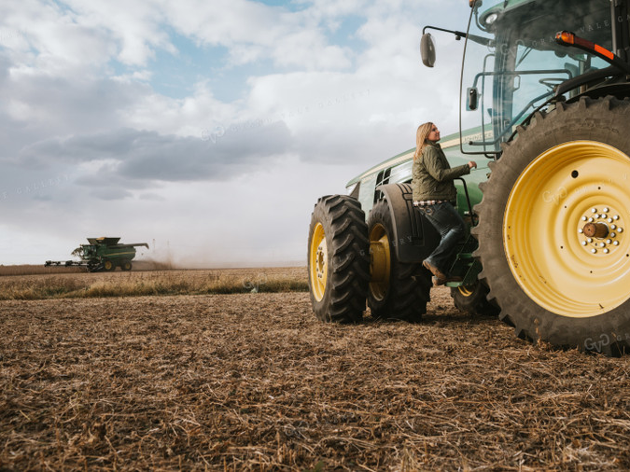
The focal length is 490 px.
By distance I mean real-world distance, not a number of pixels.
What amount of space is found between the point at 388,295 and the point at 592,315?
2340mm

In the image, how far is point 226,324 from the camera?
544 centimetres

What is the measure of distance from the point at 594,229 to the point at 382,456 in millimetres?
2111

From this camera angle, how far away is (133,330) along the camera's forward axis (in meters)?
5.05

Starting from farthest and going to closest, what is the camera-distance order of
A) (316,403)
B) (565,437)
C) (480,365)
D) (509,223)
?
(509,223), (480,365), (316,403), (565,437)

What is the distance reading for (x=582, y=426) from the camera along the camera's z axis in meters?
1.90

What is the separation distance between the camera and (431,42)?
4571 millimetres

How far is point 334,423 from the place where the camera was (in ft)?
6.66

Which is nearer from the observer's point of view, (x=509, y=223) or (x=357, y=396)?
(x=357, y=396)

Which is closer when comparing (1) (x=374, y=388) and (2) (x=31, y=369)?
(1) (x=374, y=388)

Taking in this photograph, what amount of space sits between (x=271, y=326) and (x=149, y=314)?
226 cm

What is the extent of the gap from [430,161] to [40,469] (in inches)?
148

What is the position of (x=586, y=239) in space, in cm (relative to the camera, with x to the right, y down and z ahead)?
(176, 2, 314)

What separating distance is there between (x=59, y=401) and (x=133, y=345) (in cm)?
173

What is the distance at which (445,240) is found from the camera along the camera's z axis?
14.4 ft

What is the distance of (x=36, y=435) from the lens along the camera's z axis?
76.4 inches

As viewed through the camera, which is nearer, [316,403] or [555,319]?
[316,403]

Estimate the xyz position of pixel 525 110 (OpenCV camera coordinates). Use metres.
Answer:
(1.87, -1.11, 4.31)

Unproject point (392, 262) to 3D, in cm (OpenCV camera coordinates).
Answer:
(79, 27, 496)

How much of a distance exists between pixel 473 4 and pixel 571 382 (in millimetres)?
3668

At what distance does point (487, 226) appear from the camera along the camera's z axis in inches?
140

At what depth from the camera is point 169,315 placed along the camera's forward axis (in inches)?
254

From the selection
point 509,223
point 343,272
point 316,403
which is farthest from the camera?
point 343,272
